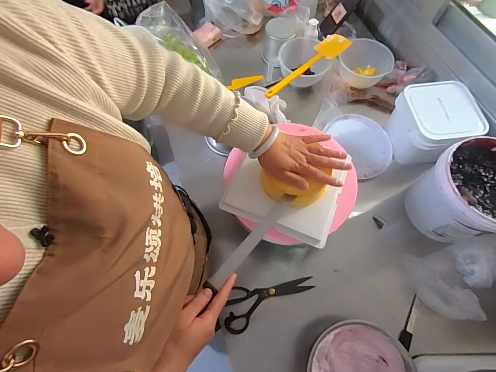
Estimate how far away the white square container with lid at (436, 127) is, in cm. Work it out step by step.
Endpoints: (393, 156), (481, 110)
Actual size: about 26.4 cm
Apparent size = sqrt((481 - 393)^2 + (156 - 110)^2) = 99 px
Focal length: about 270 px
Depth = focal length * actual size / apparent size = 270 * 26.4 / 99 = 72.0 cm
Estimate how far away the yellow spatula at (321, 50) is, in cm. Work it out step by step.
Endpoints: (265, 96), (344, 37)
Actual size: about 28.6 cm
Apparent size = sqrt((344 - 265)^2 + (96 - 37)^2) = 99 px
Depth = focal length * actual size / apparent size = 270 * 28.6 / 99 = 78.0 cm
